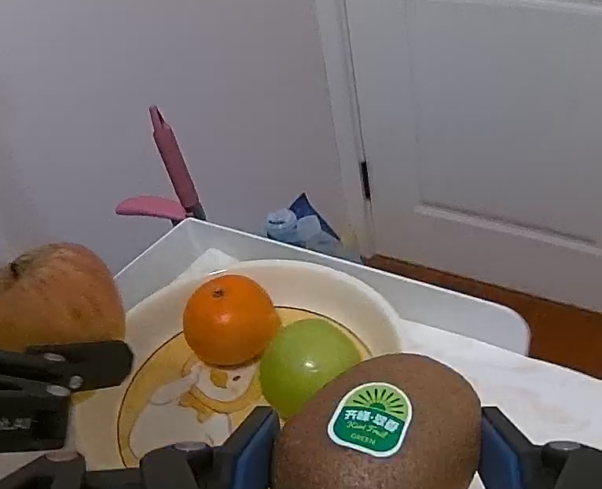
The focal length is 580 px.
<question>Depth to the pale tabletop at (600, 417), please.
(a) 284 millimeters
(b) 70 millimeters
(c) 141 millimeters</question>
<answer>(a) 284 millimeters</answer>
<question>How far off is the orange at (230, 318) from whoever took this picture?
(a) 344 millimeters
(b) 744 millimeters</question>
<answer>(a) 344 millimeters</answer>
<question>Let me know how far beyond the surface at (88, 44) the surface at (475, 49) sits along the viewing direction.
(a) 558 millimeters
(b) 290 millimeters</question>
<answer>(b) 290 millimeters</answer>
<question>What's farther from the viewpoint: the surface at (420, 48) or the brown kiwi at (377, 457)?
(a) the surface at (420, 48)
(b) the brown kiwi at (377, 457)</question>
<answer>(a) the surface at (420, 48)</answer>
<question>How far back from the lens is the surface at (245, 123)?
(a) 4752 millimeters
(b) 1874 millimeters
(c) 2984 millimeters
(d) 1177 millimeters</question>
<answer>(d) 1177 millimeters</answer>
